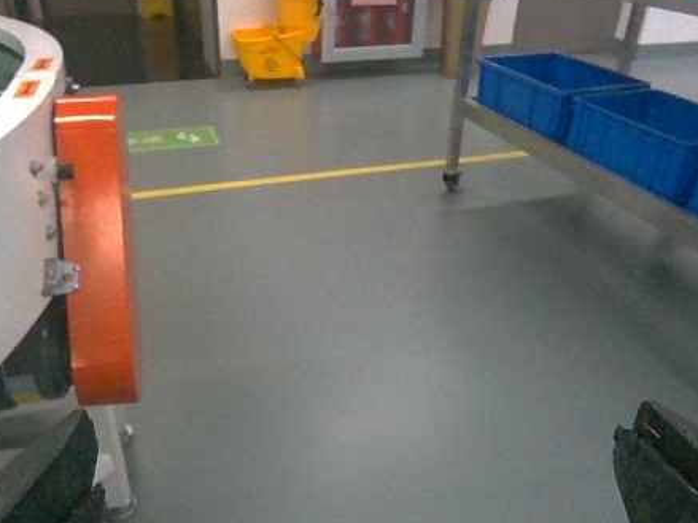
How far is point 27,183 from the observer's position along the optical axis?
0.77 metres

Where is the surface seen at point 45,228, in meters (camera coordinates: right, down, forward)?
(-0.396, -0.044, 0.816)

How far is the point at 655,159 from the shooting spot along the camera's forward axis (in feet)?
5.67

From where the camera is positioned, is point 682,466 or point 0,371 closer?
point 682,466

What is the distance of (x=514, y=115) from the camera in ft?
7.37

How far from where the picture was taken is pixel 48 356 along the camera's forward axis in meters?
0.85

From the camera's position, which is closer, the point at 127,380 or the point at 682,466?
the point at 682,466

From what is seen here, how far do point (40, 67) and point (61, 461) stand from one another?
40.52 inches

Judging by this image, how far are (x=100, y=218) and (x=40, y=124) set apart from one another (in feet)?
0.47

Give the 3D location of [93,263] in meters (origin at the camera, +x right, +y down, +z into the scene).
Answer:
(-0.351, 0.002, 0.863)

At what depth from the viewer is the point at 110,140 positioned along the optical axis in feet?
2.83

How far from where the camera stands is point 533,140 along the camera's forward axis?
6.987 feet

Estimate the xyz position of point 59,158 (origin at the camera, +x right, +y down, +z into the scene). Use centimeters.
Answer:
(-39.1, -14.0, 84.9)

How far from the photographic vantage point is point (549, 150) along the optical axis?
206.7 cm

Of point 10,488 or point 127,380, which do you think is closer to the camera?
point 10,488

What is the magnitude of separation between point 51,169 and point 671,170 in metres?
1.49

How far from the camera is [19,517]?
3.04 inches

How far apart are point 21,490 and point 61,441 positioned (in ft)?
0.04

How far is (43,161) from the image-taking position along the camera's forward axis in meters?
0.82

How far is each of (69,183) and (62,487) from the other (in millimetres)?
850

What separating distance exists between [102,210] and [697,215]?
142.6 centimetres
